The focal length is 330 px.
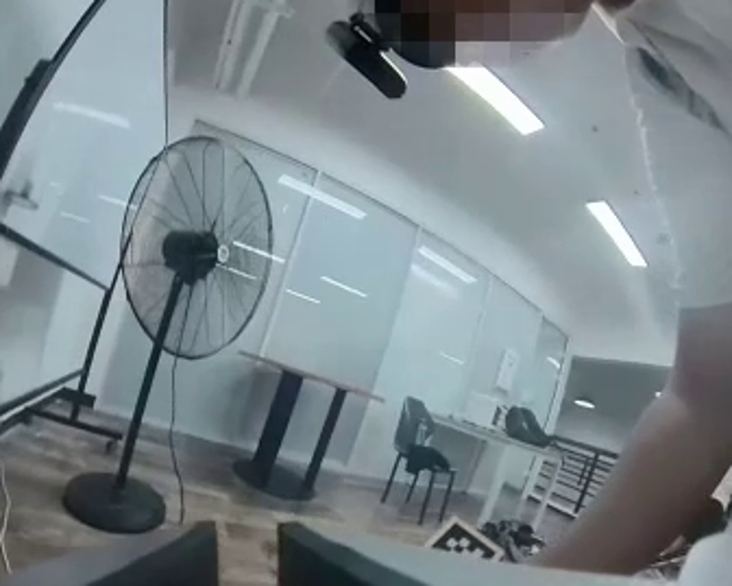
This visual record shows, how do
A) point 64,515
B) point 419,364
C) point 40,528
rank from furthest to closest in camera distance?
point 419,364 → point 64,515 → point 40,528

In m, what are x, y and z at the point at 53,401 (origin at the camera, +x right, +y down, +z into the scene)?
(-2.036, 0.657, 1.415)

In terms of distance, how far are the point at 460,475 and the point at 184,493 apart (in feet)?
11.048

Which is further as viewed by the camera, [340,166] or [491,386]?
[491,386]

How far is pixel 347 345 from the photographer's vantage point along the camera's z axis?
2.894 m

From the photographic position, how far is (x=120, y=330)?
6.199 feet

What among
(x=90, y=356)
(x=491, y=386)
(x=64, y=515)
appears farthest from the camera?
(x=491, y=386)

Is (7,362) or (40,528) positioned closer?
(40,528)

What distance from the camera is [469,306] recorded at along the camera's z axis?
148.76 inches

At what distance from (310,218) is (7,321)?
2328 millimetres

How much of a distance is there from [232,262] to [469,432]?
2567 mm

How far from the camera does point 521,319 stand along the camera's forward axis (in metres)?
4.345

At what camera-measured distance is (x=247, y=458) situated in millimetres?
2092

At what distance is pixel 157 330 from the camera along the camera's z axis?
39.57 inches

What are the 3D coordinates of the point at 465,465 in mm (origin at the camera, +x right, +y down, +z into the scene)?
(1270, 1930, 3644)

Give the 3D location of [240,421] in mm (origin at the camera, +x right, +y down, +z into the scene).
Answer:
(-956, 1015, 2312)

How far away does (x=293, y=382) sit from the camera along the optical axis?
6.317 feet

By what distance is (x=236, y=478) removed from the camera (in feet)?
5.402

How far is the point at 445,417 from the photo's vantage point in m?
3.286

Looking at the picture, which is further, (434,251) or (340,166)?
(434,251)

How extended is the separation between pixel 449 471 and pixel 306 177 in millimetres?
2612

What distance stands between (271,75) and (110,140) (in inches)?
94.86

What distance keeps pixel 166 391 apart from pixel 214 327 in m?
1.368
